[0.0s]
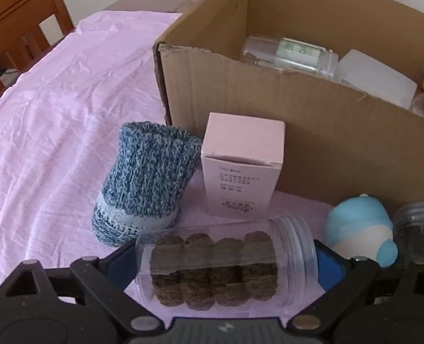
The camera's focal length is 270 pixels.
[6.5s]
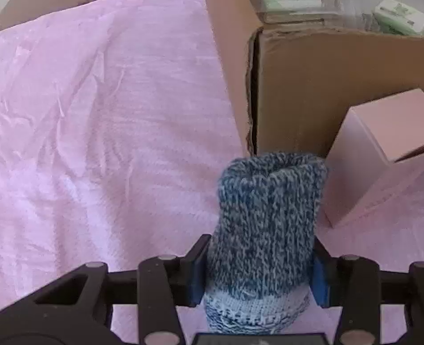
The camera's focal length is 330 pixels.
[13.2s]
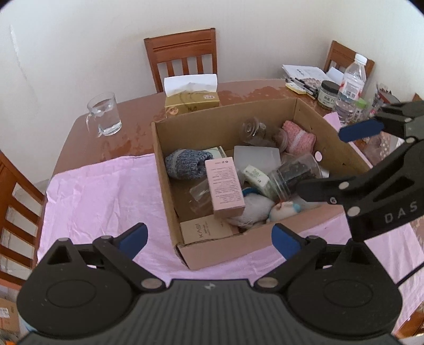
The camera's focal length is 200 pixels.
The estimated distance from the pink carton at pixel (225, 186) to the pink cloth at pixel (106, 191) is 239 millimeters.
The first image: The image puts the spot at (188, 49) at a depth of 124 millimeters.
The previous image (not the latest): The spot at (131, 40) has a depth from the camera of 277 millimeters.
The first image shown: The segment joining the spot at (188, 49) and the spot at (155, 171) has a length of 64 millimeters.
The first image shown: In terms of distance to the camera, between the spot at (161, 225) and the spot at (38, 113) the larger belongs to the spot at (38, 113).
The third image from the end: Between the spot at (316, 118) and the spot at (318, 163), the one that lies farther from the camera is the spot at (318, 163).
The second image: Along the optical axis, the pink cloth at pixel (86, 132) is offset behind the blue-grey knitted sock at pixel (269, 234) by 112 millimeters.
